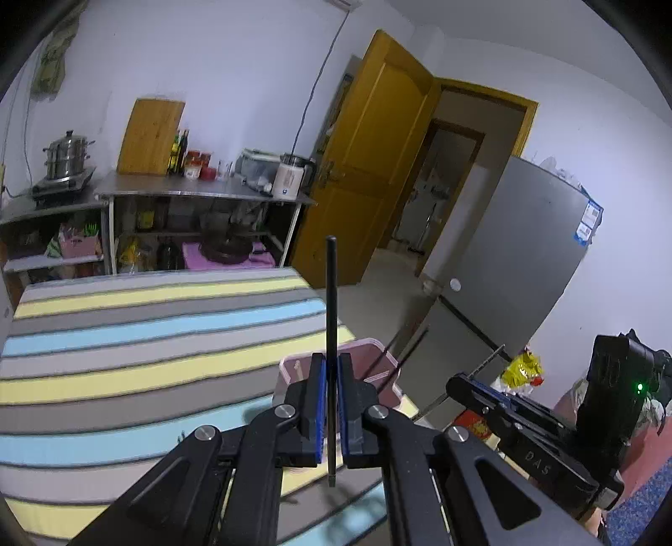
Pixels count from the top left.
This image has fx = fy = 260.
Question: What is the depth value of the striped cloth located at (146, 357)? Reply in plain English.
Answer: In this image, the depth of the striped cloth located at (146, 357) is roughly 0.34 m.

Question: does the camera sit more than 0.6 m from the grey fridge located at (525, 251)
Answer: yes

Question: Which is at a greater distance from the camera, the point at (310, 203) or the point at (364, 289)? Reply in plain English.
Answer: Out of the point at (310, 203) and the point at (364, 289), the one further from the camera is the point at (364, 289).

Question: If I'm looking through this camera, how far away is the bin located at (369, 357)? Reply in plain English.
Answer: The bin located at (369, 357) has a depth from the camera of 0.35 m.

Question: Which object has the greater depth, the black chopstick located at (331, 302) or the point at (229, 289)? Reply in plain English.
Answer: Of the two, the black chopstick located at (331, 302) and the point at (229, 289), the farther is the point at (229, 289).

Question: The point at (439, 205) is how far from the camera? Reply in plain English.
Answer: Measured from the camera, the point at (439, 205) is 3.68 m away.

